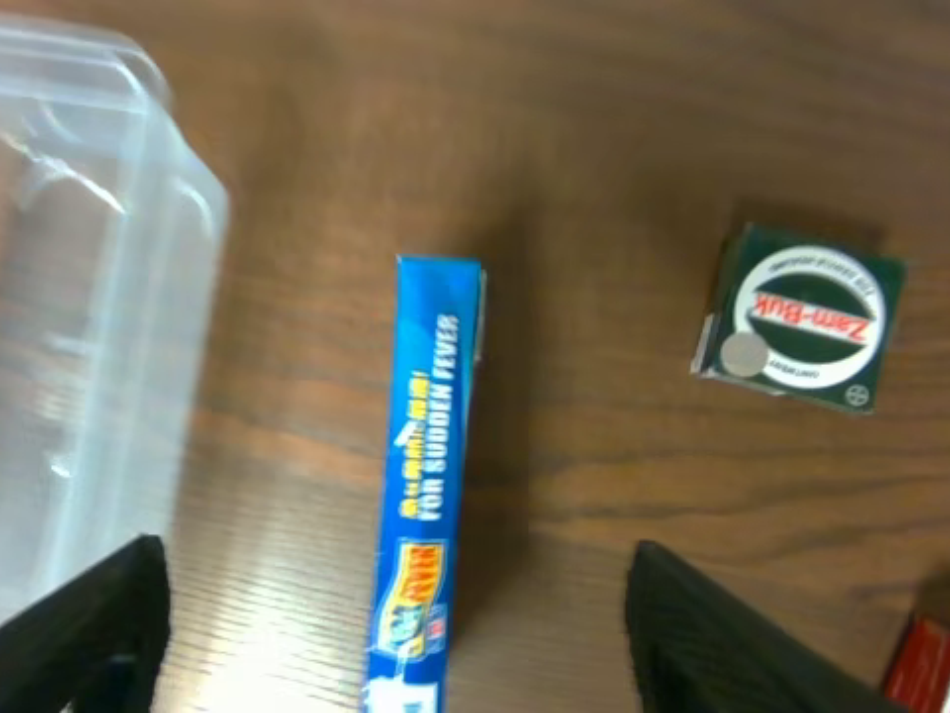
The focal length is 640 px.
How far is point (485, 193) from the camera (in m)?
0.292
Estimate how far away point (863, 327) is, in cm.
24.7
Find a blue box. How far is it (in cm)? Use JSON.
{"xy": [438, 284], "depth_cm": 18.6}
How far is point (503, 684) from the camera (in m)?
0.277
